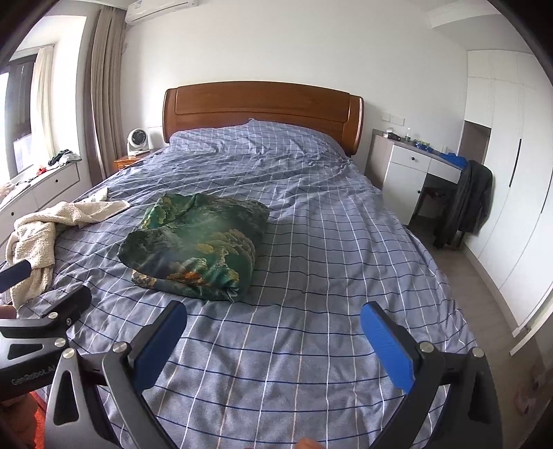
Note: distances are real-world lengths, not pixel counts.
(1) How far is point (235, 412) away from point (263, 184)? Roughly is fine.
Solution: 817 millimeters
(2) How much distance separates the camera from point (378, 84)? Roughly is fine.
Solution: 1384 millimeters
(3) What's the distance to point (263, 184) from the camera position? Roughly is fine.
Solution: 883 millimeters
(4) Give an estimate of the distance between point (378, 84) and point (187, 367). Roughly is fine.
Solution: 2243 millimeters
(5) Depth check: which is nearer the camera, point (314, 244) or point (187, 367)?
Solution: point (187, 367)
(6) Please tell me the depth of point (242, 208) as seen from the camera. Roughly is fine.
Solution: 485 millimeters
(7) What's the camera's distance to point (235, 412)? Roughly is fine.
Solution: 201 millimeters
